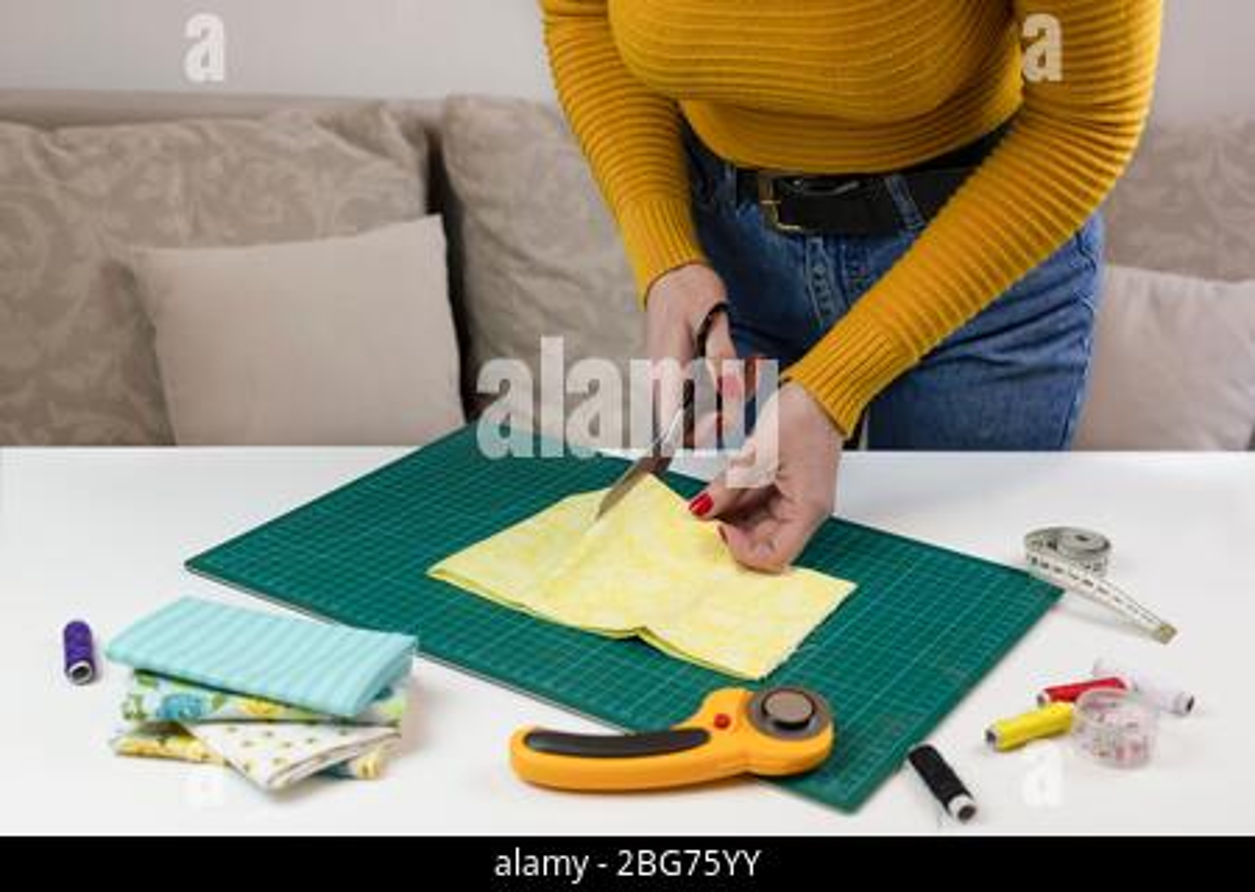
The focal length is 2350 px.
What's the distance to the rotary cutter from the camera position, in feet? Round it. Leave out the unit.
4

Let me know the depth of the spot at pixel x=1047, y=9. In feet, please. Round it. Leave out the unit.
5

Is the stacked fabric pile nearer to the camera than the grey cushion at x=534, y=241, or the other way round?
stacked fabric pile

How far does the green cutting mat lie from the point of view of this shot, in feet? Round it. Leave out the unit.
5

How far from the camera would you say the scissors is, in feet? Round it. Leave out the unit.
5

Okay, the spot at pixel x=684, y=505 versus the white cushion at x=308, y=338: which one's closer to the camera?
spot at pixel x=684, y=505

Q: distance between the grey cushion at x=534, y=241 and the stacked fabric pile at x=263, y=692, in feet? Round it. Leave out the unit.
4

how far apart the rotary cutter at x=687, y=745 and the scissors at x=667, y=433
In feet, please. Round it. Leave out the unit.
1

